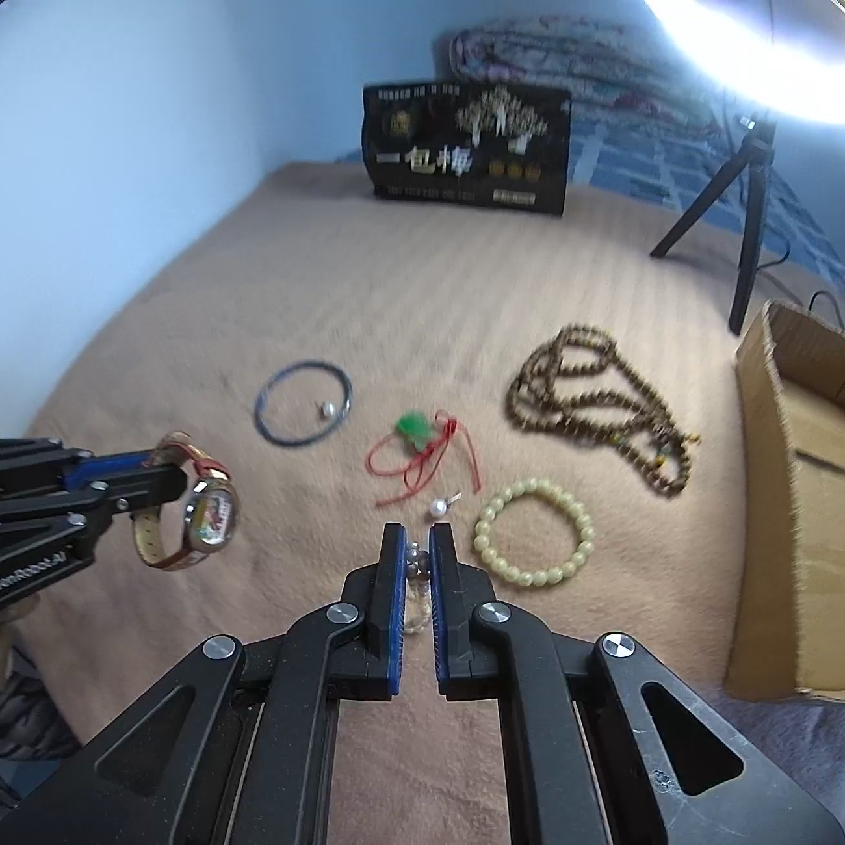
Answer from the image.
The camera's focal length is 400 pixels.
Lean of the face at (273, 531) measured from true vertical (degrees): 90
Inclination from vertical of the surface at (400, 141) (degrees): 20
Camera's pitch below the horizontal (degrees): 55
